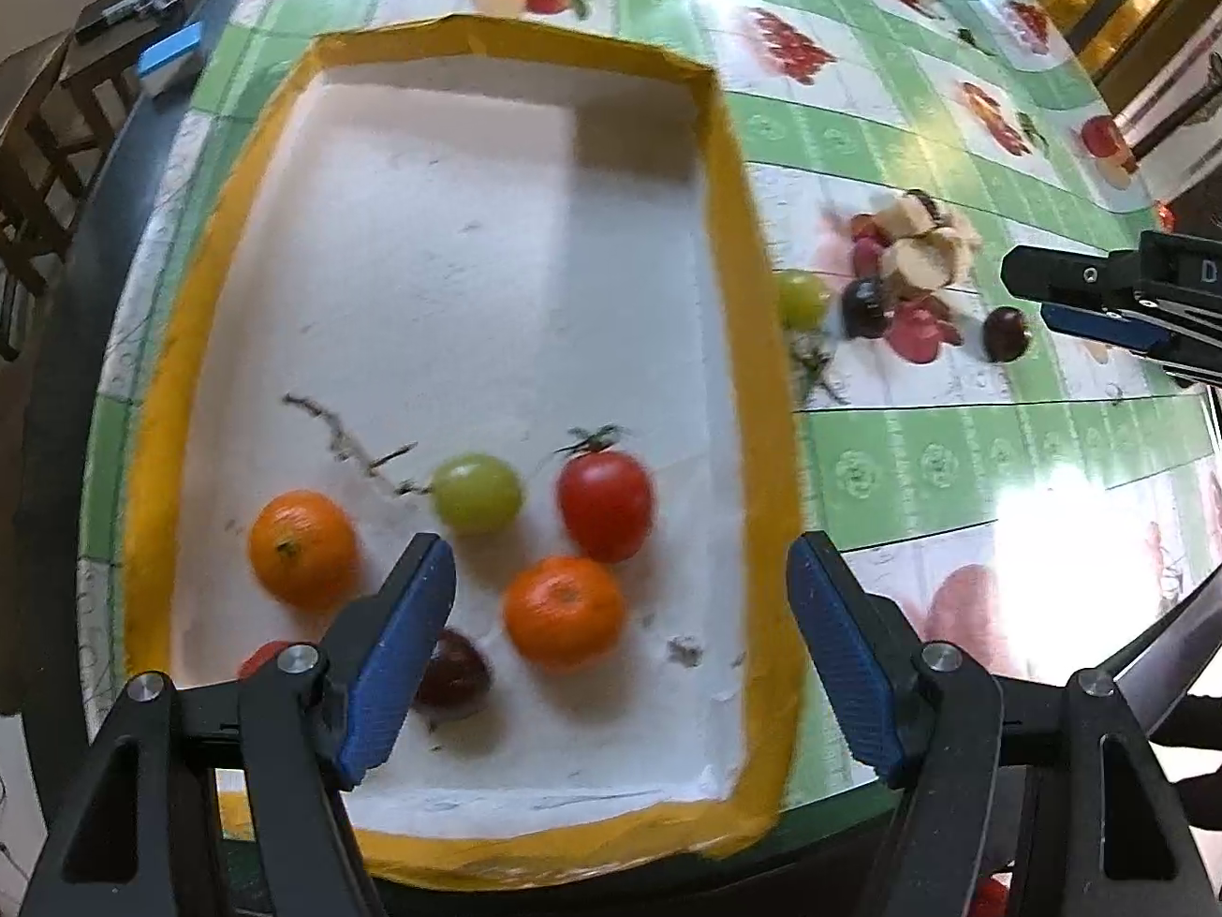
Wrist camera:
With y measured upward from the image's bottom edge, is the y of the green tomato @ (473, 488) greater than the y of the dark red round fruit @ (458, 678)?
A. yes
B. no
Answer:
A
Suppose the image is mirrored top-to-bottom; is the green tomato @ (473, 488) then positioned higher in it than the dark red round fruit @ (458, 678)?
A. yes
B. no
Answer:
B
